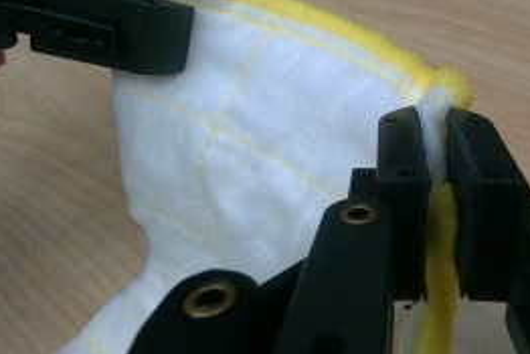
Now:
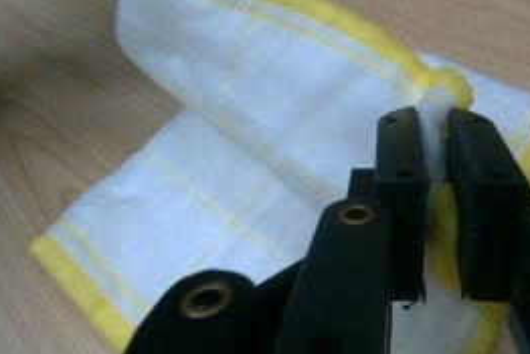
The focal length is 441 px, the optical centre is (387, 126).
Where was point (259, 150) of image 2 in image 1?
moved
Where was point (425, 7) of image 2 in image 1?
hidden
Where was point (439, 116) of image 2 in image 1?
moved
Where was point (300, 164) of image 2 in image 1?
moved
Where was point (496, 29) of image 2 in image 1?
hidden
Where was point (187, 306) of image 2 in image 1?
on the gripper
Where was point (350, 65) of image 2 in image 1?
moved
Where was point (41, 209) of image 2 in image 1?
out of view
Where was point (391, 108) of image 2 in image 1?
moved
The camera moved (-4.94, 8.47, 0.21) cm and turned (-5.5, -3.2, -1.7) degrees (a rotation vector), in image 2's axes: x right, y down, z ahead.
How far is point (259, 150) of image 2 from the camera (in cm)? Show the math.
Match in image 1: it moved, so can't triangulate
Estimated depth: about 11.2 cm
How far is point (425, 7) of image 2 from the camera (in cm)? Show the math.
Match in image 1: hidden, so can't triangulate
Estimated depth: about 22.2 cm
